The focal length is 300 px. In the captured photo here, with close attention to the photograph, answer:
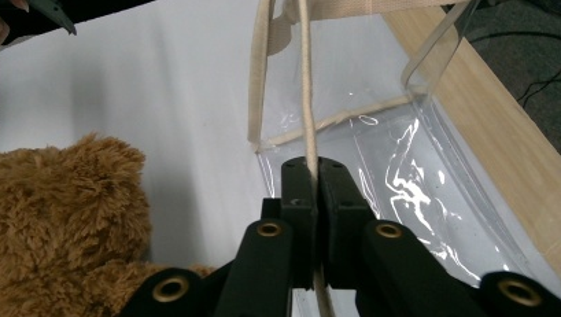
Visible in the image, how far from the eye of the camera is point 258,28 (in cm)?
17.0

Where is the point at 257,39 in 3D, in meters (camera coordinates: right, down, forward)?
(-0.014, -0.070, 0.175)

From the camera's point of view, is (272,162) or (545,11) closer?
(272,162)

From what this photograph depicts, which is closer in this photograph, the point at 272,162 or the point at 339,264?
the point at 339,264

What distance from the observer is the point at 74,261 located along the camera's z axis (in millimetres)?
197

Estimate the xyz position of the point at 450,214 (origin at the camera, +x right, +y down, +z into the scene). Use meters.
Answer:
(0.157, 0.052, 0.274)

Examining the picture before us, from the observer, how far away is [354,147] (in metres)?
0.311

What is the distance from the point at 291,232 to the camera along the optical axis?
6.8cm

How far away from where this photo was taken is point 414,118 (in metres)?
0.317

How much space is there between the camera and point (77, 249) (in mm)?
199

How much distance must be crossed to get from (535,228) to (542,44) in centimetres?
131.3

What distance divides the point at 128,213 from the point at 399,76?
311 mm

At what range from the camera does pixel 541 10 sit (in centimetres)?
122.9

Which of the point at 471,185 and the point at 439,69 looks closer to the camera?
the point at 471,185

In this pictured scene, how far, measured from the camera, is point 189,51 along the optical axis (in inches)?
15.30

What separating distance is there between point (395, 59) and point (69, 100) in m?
0.408

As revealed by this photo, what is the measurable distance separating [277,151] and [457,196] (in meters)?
0.180

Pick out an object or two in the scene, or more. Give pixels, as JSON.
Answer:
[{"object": "beige rim strip", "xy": [306, 98]}]
